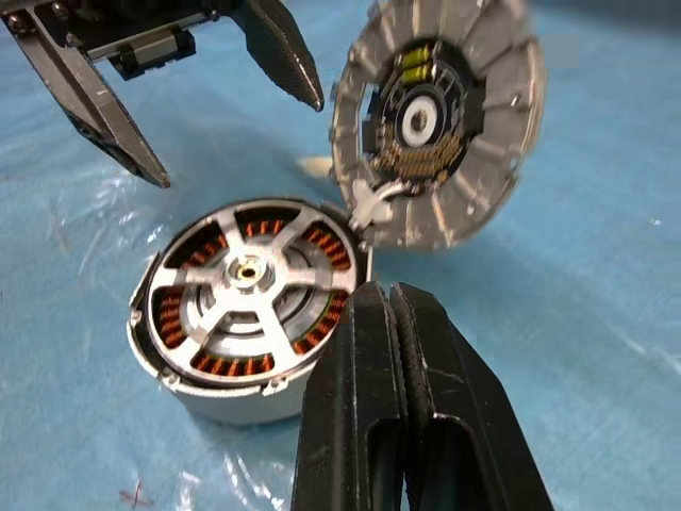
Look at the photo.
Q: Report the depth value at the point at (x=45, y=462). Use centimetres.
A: approx. 15.9 cm
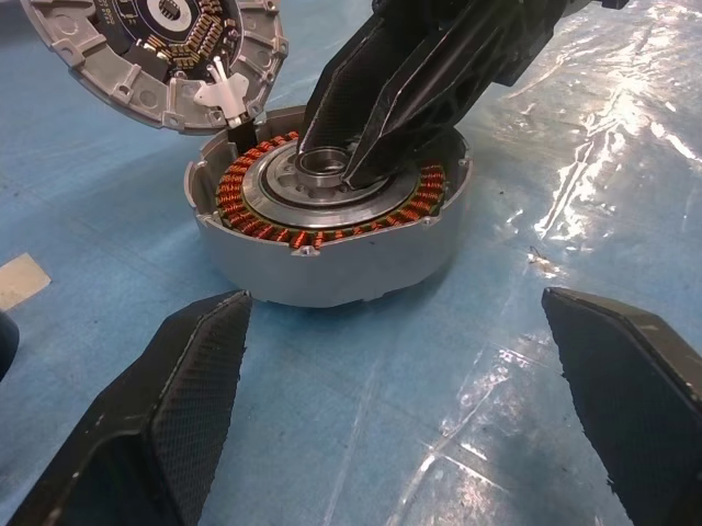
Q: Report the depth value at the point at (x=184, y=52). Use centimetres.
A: approx. 15.3 cm
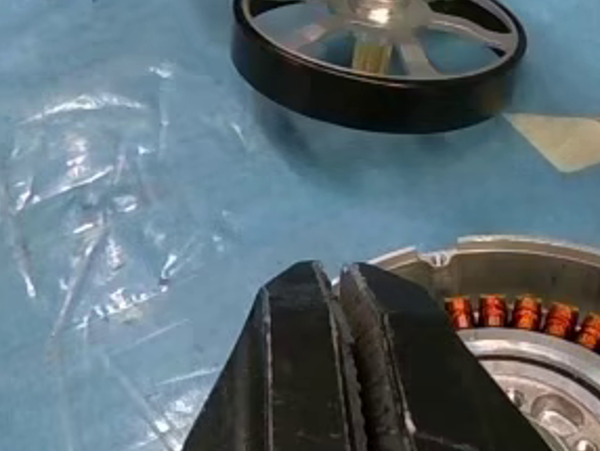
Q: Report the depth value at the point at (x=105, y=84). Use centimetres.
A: approx. 27.5 cm
